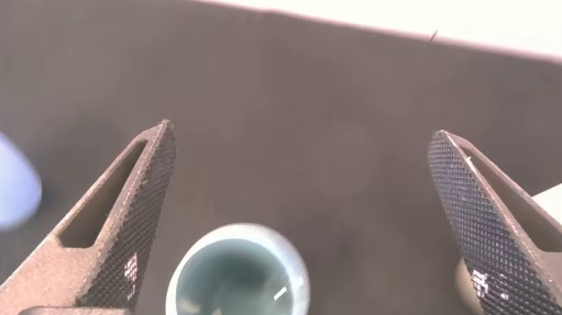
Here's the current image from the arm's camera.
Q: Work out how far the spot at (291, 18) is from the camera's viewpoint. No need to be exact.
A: Around 44 centimeters.
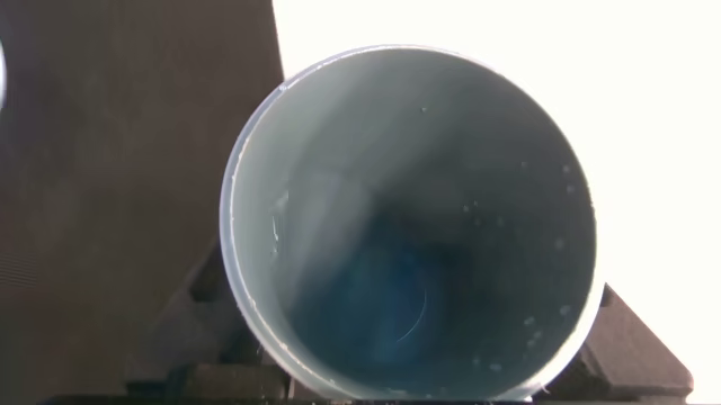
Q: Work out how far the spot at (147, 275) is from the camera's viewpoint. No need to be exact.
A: Around 26 centimeters.
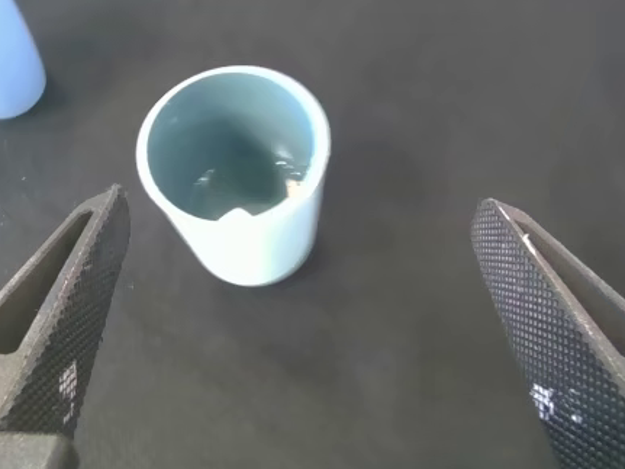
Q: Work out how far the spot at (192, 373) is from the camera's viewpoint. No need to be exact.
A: Around 24 centimeters.
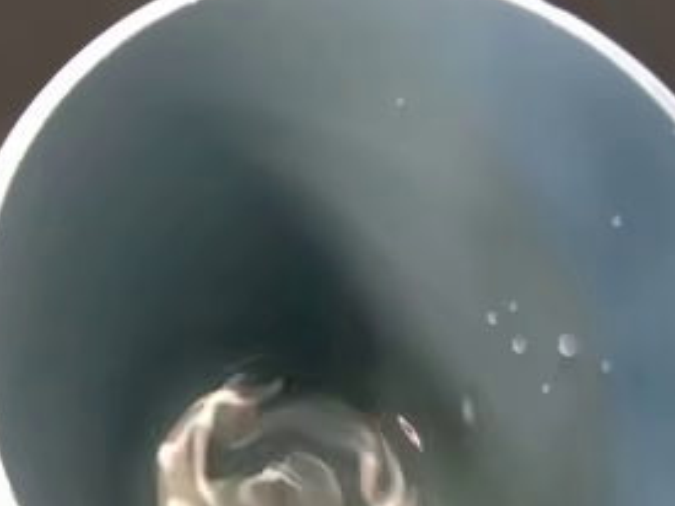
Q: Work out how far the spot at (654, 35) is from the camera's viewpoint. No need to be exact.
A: Around 32 centimeters.
